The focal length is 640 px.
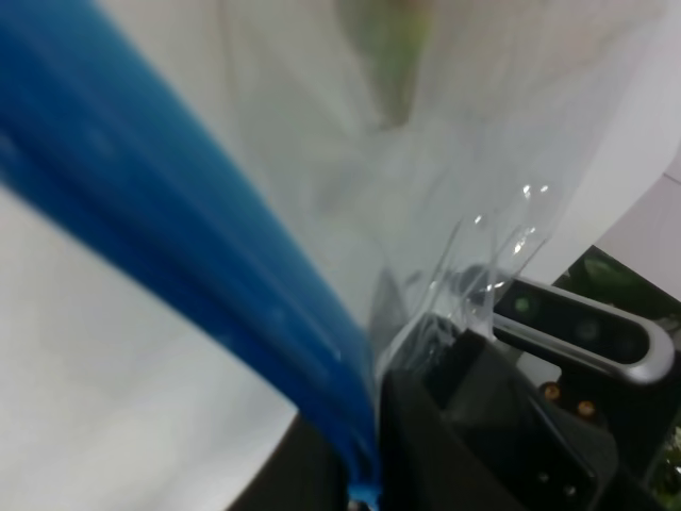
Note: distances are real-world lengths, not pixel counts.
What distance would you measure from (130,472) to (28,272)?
0.404 ft

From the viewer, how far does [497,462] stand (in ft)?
0.540

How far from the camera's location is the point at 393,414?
4.06 inches

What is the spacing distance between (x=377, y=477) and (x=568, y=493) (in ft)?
0.278

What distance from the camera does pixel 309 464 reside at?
0.287ft

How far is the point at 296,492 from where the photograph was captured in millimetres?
81

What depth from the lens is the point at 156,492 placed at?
0.929 ft

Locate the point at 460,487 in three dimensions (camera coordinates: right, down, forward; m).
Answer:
(0.014, 0.029, 0.082)

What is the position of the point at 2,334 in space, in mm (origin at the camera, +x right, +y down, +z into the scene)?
(-90, 20, 170)

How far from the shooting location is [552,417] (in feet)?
0.547

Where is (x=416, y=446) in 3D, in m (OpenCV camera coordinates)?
(0.010, 0.027, 0.092)

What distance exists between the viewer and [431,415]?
0.332ft

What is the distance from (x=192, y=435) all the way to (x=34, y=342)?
111mm

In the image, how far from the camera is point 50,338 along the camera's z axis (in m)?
0.183

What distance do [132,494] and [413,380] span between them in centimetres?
20.1

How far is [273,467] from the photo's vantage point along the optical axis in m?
0.087
